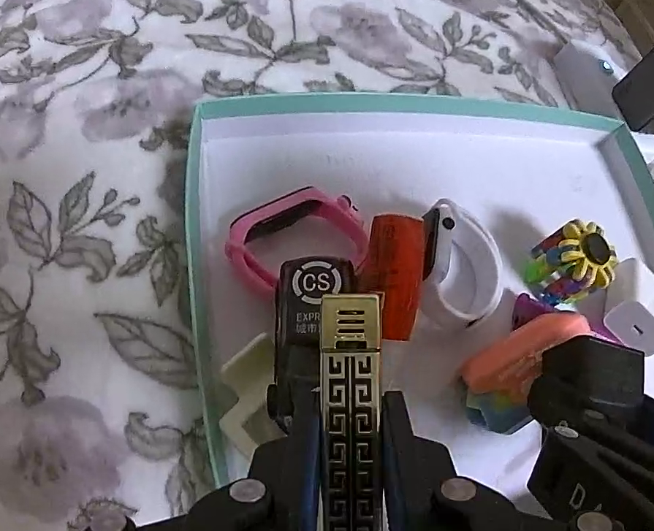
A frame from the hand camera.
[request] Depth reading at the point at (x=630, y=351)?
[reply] 15.1 centimeters
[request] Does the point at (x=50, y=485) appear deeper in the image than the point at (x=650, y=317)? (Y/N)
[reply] N
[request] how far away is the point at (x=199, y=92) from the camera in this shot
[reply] 24.7 centimeters
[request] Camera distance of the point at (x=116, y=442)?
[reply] 17.1 centimeters
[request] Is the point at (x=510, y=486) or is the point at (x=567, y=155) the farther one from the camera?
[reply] the point at (x=567, y=155)
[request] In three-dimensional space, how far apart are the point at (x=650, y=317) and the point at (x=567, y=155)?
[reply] 13.6 centimeters
